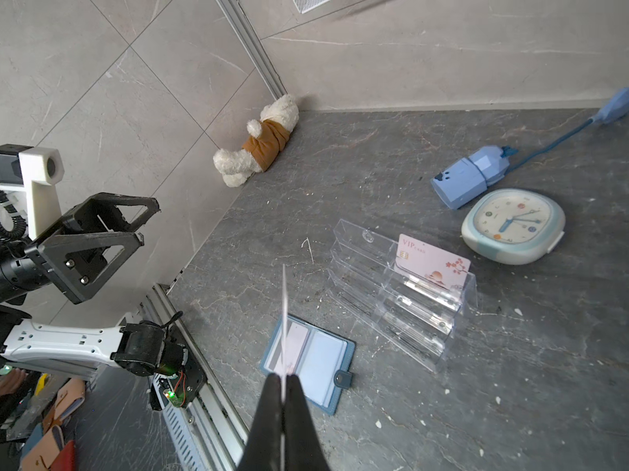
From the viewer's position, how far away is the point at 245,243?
68.9cm

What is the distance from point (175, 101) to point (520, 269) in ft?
2.720

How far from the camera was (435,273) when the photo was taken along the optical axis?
35.0cm

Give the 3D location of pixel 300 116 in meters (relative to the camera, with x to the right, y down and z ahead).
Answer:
(-0.053, -0.372, 0.885)

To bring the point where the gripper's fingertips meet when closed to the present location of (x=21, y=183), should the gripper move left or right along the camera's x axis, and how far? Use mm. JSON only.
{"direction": "left", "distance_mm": 274}

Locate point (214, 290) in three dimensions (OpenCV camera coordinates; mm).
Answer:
(-260, 132, 653)

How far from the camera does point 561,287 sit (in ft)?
1.190

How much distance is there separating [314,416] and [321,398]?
2.8cm

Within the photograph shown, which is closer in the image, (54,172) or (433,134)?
(54,172)

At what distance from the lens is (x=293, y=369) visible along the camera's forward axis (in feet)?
1.470

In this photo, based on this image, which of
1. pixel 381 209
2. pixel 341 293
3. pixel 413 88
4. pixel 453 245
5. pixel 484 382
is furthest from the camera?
pixel 413 88

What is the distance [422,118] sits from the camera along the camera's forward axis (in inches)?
24.43

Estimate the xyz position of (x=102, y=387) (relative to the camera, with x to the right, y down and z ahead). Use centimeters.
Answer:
(-58.1, 39.0, 65.7)

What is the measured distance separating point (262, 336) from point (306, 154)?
479 millimetres

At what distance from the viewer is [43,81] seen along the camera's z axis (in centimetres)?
50.5

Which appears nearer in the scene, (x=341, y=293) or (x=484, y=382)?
(x=484, y=382)

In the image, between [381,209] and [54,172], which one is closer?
[54,172]

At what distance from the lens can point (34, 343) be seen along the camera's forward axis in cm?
42.1

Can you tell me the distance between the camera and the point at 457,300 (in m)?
0.334

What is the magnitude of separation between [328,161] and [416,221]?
29.5 cm

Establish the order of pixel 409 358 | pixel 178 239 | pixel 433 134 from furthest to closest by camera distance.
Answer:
1. pixel 178 239
2. pixel 433 134
3. pixel 409 358

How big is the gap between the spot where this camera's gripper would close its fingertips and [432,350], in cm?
34.9

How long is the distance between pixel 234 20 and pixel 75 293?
2.631ft

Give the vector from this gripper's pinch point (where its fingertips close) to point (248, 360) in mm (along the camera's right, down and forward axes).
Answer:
(-120, 178, 412)

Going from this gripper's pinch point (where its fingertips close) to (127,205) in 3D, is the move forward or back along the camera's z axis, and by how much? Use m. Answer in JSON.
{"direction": "forward", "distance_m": 0.228}

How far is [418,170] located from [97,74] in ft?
2.463

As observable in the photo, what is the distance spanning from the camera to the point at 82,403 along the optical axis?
0.657m
